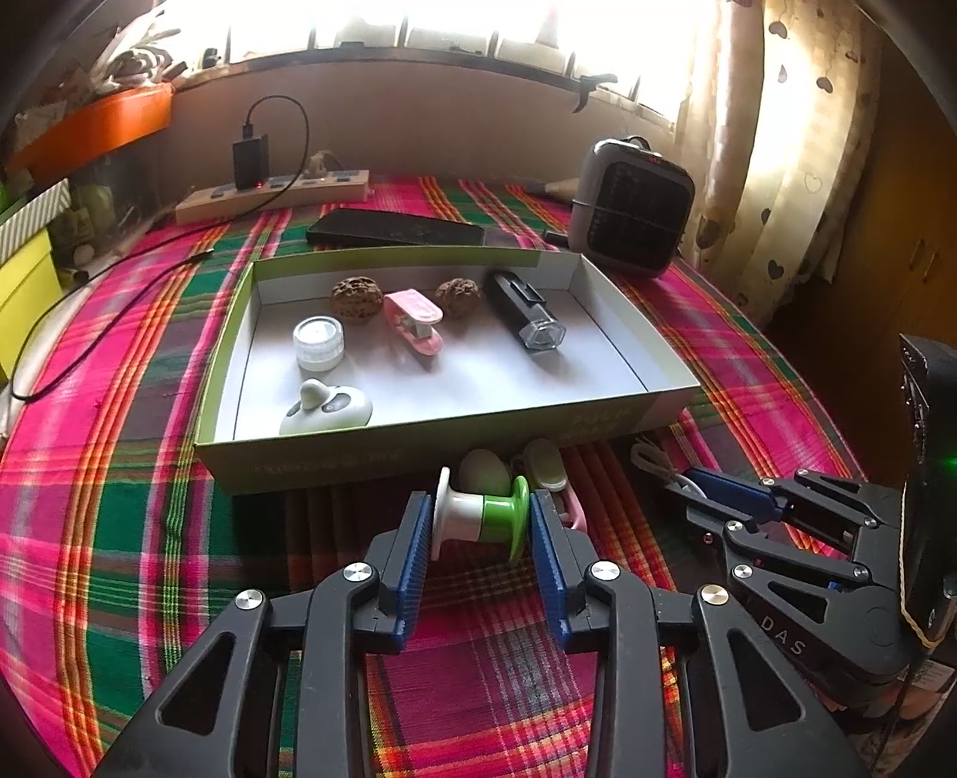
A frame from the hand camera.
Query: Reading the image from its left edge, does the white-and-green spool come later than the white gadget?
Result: Yes
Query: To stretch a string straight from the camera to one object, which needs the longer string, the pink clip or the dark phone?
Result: The dark phone
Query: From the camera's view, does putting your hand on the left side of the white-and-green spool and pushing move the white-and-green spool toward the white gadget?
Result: No
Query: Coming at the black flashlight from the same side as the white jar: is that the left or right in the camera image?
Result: Left
